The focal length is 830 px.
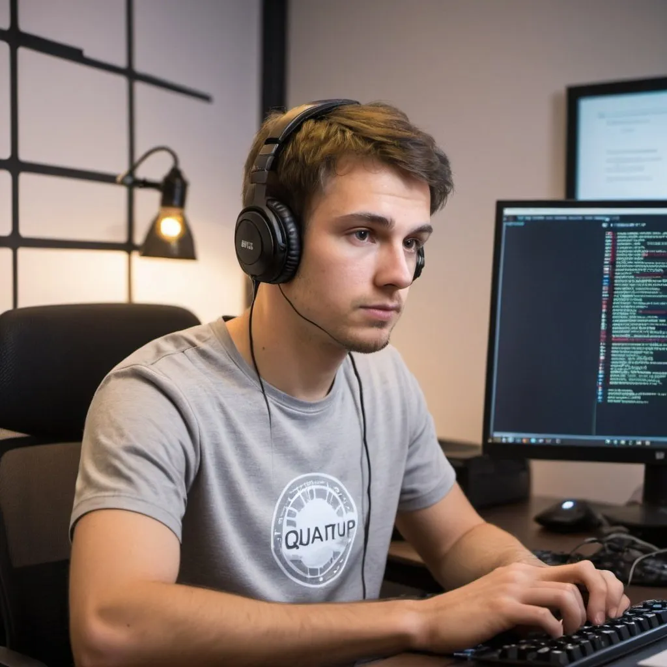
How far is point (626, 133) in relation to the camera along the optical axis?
6.20 ft

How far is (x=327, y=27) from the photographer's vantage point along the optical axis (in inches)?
93.7

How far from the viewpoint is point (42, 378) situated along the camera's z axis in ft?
3.92

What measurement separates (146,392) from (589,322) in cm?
71

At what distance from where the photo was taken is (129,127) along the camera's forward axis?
6.91 ft

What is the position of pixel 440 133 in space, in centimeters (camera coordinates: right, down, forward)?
(28, -53, 218)

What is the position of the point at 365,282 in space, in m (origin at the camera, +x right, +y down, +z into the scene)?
(0.04, -0.06, 1.04)

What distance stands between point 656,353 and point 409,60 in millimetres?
1245

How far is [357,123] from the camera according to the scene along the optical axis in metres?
1.08

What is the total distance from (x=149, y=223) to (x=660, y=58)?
1302 mm

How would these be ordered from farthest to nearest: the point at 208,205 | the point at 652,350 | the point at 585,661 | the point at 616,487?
the point at 208,205
the point at 616,487
the point at 652,350
the point at 585,661

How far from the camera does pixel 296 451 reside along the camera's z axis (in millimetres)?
1118

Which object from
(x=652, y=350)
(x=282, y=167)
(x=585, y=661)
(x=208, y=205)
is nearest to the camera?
(x=585, y=661)

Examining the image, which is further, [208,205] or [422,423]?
[208,205]

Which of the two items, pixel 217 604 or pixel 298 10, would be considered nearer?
pixel 217 604

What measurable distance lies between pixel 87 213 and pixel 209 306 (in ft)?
1.61

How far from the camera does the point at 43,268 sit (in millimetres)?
1907

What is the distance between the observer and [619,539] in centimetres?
125

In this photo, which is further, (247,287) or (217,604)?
(247,287)

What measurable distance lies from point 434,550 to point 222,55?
1.68 meters

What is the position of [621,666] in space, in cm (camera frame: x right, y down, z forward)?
(27, 31, 78)

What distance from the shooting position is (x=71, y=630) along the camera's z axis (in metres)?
0.86

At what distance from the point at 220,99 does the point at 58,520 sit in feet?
5.16
